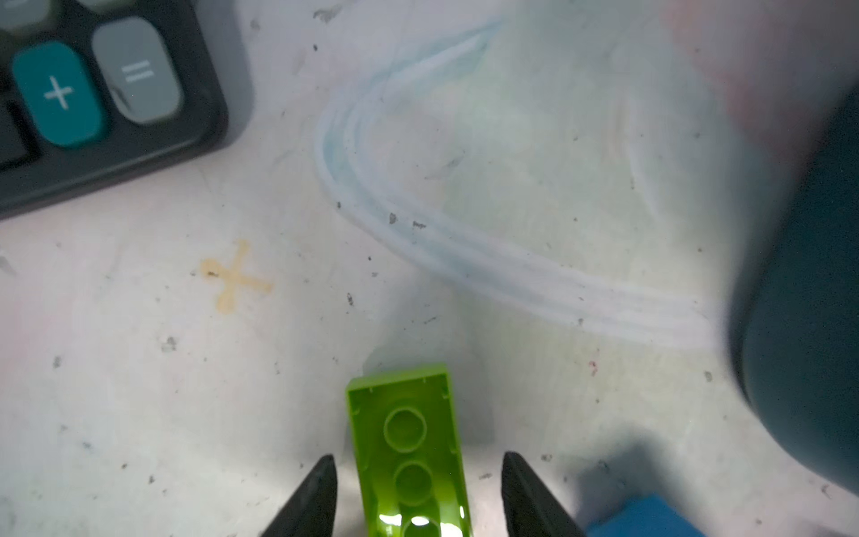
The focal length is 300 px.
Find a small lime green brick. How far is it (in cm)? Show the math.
Pixel: (401, 405)
Endpoints: (357, 465), (459, 449)
Size in the image = sqrt((459 - 357)**2 + (465 - 449)**2) = 103 px
Actual size ~ 3.1 cm
Depth = focal length * actual size / size in the image = 300 * 3.1 / 103 = 9.0 cm
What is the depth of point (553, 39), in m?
0.103
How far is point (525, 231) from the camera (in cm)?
10.5
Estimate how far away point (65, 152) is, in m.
0.085
